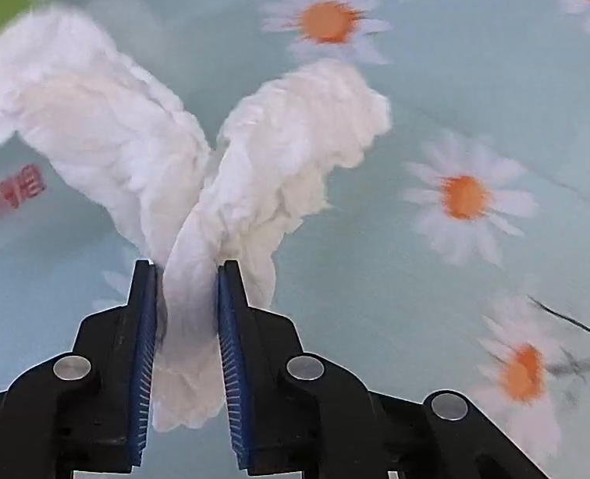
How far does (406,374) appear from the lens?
0.178 metres

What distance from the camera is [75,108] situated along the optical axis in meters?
0.103

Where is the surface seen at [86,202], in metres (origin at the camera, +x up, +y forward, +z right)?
(0.016, 0.209, -0.097)

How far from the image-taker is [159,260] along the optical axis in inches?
4.48

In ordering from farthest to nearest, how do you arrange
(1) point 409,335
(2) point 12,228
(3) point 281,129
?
1. (2) point 12,228
2. (1) point 409,335
3. (3) point 281,129

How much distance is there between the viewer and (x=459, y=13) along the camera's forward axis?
20.7 cm

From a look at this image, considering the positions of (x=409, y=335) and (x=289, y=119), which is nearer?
(x=289, y=119)

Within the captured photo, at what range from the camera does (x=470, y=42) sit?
0.203m

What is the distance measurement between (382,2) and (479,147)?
0.086 m

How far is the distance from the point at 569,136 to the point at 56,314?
0.803ft

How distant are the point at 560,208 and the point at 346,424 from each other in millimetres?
157

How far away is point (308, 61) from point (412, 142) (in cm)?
6.1

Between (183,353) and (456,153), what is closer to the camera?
(183,353)

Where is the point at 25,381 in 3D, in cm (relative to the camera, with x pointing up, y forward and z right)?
(-2.6, 7.0, -4.4)

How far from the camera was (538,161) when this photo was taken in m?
0.188

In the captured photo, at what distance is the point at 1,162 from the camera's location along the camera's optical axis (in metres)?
0.221

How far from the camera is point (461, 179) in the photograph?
19.2 cm

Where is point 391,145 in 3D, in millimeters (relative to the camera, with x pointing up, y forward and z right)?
(38, 198, 42)

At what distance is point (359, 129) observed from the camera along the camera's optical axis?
144 mm

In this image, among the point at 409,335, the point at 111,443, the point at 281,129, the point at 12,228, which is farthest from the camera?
the point at 12,228

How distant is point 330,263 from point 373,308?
0.025m

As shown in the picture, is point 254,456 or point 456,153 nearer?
point 254,456

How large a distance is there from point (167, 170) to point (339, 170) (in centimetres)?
10.1
